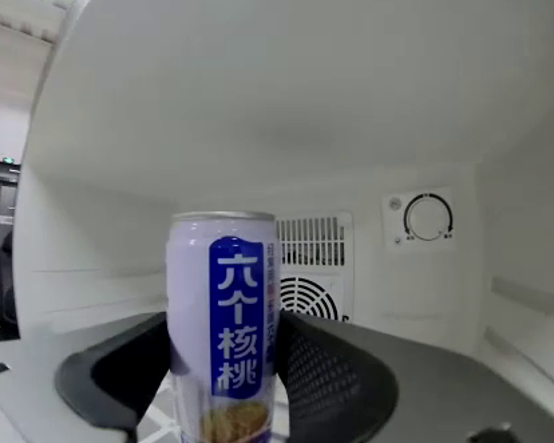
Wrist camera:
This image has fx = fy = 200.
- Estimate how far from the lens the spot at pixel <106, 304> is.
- 161 millimetres
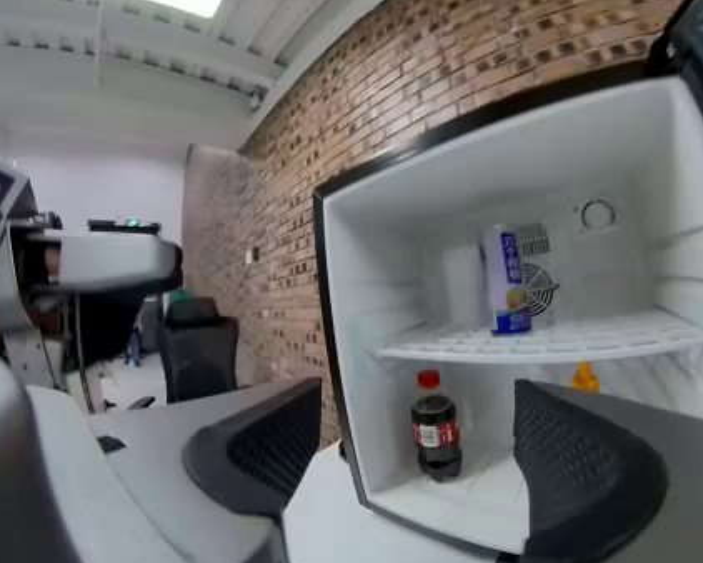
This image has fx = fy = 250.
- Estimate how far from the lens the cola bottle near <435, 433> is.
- 289 millimetres
